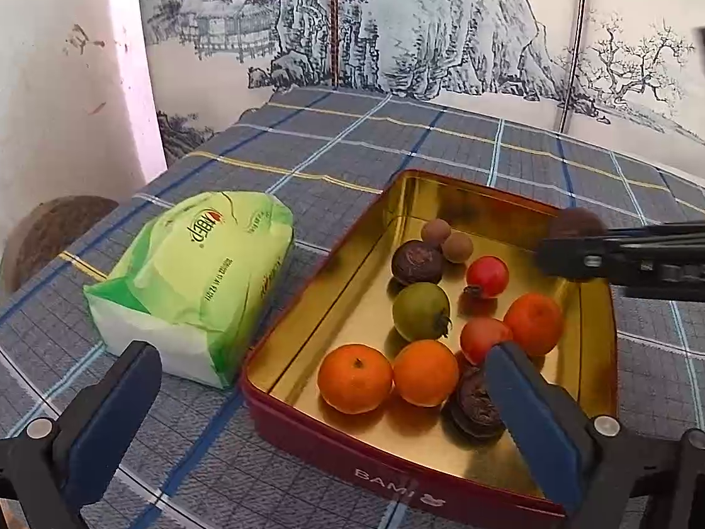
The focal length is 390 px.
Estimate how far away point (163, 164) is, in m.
1.021
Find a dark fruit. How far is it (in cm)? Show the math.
Position in the image: (415, 260)
Edge pixels: (391, 264), (442, 259)
Size in the image = √((442 − 391)² + (264 − 259)²) = 51 px
Real size ≈ 3.6 cm
Depth = focal length × real size / size in the image = 390 × 3.6 / 51 = 27.5 cm
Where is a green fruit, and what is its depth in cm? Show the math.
Position in the image: (422, 308)
Edge pixels: (393, 311), (450, 311)
Size in the image = 450 − 393 = 57 px
Real size ≈ 3.3 cm
Depth = focal length × real size / size in the image = 390 × 3.3 / 57 = 22.6 cm
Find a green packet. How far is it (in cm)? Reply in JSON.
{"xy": [187, 288], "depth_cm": 19.1}
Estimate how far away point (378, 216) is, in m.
0.289
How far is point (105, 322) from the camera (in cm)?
19.9
